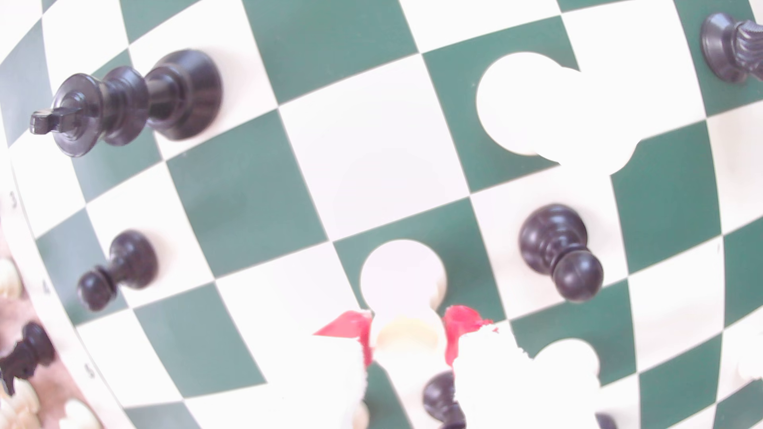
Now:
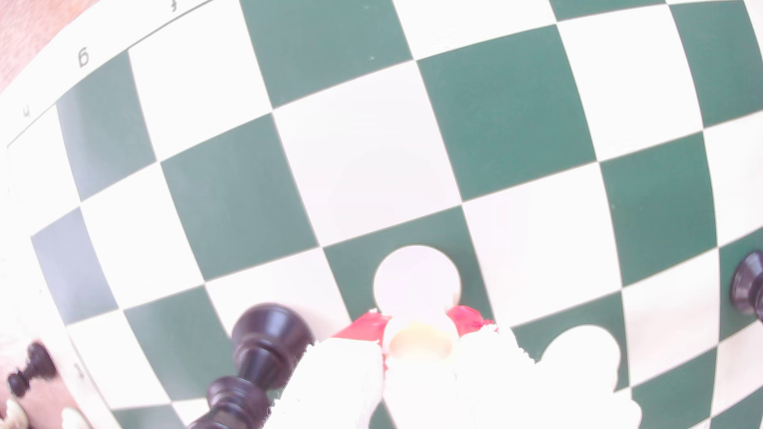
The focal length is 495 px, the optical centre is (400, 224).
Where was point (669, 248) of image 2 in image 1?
out of view
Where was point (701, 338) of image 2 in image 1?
[682, 102]
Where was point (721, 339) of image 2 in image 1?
[709, 112]
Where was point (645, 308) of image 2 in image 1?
[597, 42]
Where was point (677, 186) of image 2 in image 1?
out of view
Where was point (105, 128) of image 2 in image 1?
out of view
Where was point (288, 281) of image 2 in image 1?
[202, 22]
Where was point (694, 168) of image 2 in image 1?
out of view
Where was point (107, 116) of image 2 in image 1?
out of view
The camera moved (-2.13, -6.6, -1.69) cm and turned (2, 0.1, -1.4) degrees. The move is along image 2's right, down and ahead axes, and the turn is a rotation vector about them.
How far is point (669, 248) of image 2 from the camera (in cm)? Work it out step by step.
Same point in image 1: out of view, so can't triangulate
Estimated depth ≈ 12.1 cm
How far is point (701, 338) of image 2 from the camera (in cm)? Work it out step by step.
Same point in image 1: (682, 102)
Lens distortion: too large to triangulate
Estimated depth ≈ 12.9 cm
